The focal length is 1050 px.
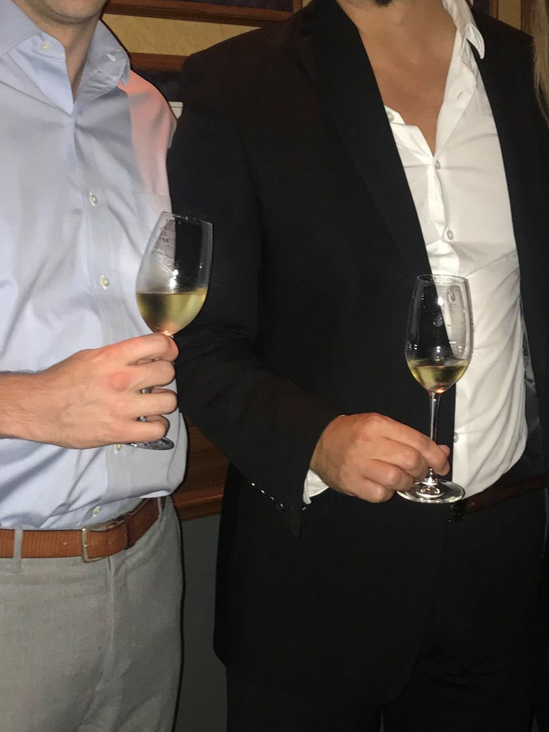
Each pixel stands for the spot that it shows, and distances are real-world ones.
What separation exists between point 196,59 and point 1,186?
1.42ft

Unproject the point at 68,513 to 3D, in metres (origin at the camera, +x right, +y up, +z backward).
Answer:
(-0.31, -0.22, -1.59)

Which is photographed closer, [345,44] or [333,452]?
[333,452]

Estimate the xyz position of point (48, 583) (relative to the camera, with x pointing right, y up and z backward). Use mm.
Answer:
(-332, -321, -1575)

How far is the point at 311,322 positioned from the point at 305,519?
313mm

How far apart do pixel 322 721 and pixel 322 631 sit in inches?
5.9

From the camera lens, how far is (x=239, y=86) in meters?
1.71

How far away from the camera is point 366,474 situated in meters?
1.41

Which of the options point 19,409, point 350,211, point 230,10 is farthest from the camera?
point 230,10

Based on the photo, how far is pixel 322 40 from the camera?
1.77 meters

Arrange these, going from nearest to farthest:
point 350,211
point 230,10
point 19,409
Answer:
point 19,409 < point 350,211 < point 230,10

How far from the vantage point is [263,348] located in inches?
67.5

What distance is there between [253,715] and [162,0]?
1378mm

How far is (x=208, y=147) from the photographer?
1.68m

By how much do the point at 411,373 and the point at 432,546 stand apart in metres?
0.28

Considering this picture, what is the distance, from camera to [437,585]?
169cm

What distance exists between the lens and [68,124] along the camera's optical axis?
1640 millimetres

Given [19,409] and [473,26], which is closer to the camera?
[19,409]

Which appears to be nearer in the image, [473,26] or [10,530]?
[10,530]

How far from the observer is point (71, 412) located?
137cm

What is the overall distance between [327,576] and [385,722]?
1.28ft

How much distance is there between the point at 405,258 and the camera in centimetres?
165

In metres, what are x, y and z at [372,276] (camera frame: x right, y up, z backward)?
(0.15, 0.14, -1.64)
